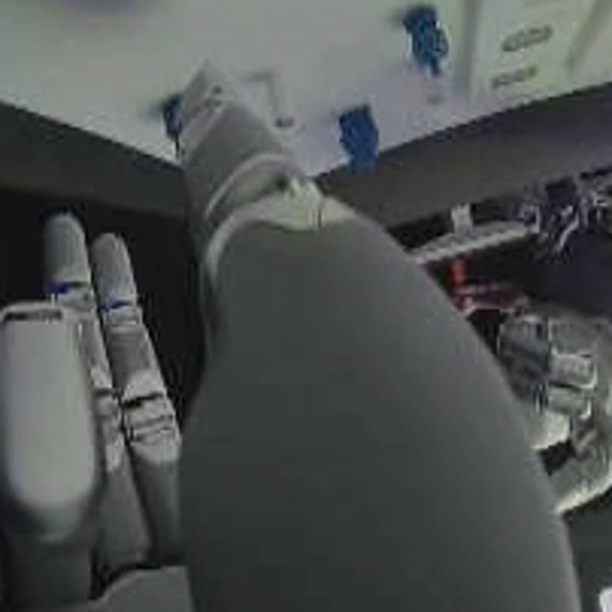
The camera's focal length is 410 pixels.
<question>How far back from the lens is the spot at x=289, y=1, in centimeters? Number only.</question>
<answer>12.4</answer>
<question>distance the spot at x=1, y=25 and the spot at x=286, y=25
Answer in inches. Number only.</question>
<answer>3.8</answer>
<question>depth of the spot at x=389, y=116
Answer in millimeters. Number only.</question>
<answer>237</answer>
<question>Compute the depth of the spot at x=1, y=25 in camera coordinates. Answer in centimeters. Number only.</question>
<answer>8.5</answer>
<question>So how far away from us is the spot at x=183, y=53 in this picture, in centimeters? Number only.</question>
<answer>13.2</answer>
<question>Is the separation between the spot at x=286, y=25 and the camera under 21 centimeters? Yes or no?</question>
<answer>Yes.</answer>
